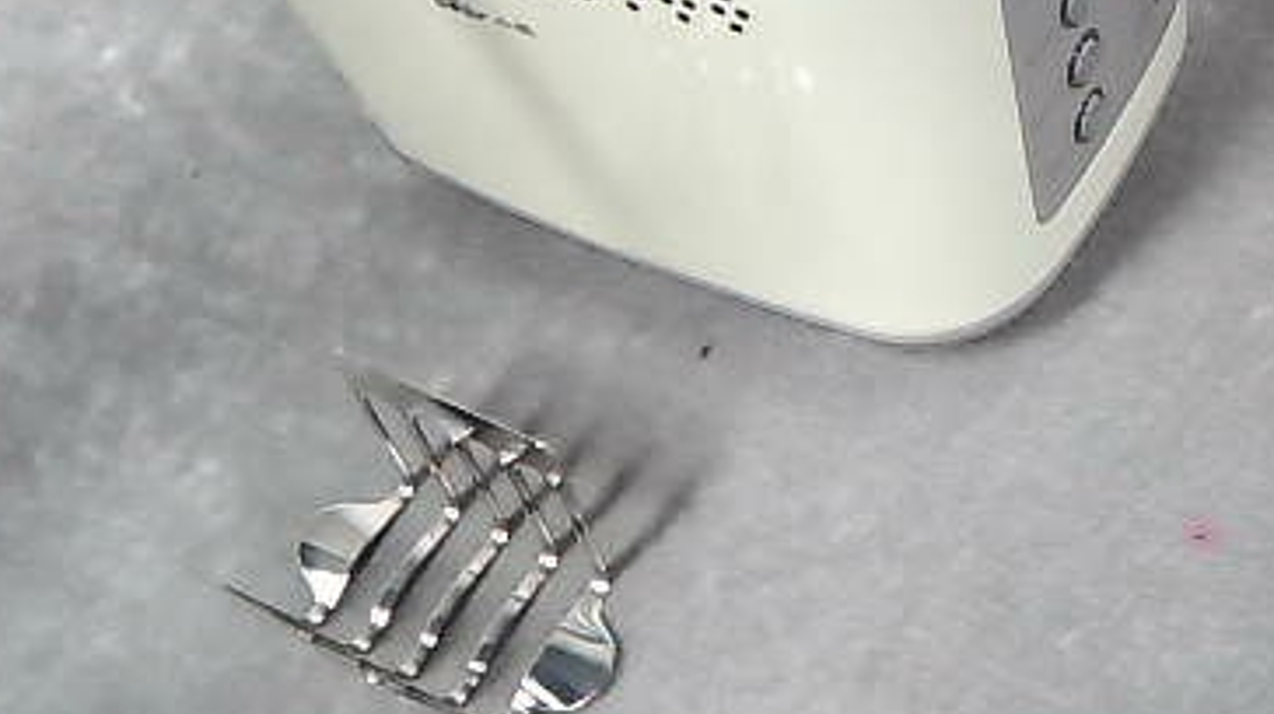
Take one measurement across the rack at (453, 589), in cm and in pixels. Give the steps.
True size ≈ 8.6 cm
Edges: (398, 690), (515, 428)
Size in the image = √((515 - 398)² + (690 - 428)²) = 287 px
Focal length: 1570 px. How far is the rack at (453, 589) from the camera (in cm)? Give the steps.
Depth = focal length · true size / size in the image = 1570 · 8.6 / 287 = 47.0 cm
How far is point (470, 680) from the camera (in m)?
0.45
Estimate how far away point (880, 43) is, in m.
0.33
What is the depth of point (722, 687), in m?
0.43
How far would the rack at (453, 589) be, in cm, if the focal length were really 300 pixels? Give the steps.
Depth = focal length · true size / size in the image = 300 · 8.6 / 287 = 9.0 cm
